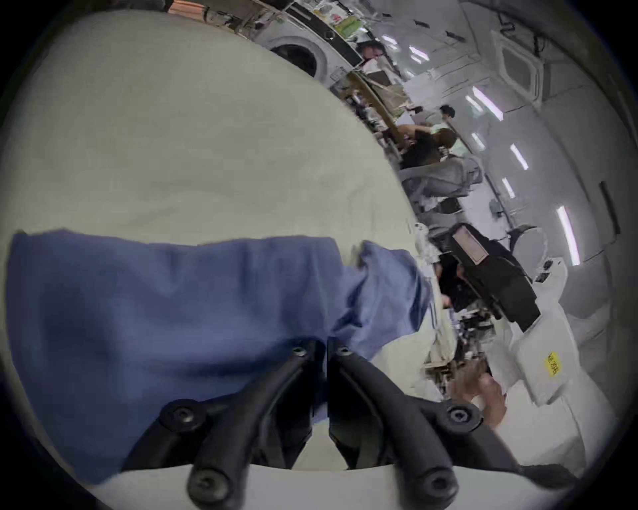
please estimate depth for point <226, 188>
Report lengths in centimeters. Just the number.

12.9

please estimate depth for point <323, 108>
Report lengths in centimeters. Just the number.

43.3

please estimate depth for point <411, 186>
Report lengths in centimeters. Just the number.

121.8

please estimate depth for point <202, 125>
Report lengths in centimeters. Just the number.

12.1

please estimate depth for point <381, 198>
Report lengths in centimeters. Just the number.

47.6

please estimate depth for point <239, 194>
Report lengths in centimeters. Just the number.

13.6

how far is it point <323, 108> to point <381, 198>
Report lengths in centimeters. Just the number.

31.1

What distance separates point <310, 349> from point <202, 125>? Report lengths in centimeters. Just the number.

19.6

